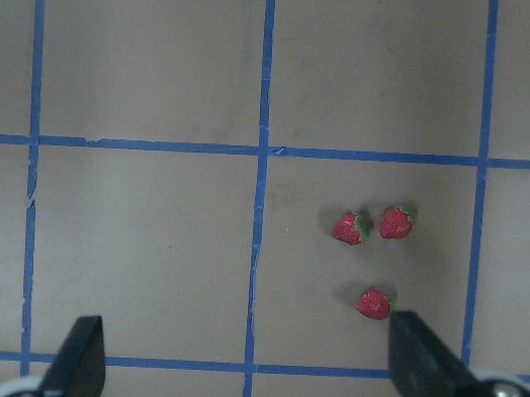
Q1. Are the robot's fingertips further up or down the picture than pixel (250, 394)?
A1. up

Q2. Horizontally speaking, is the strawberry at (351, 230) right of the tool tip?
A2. yes

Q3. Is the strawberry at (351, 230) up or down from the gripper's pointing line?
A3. down

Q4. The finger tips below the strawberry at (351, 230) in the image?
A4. yes

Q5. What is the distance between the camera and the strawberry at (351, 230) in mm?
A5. roughly 472 millimeters

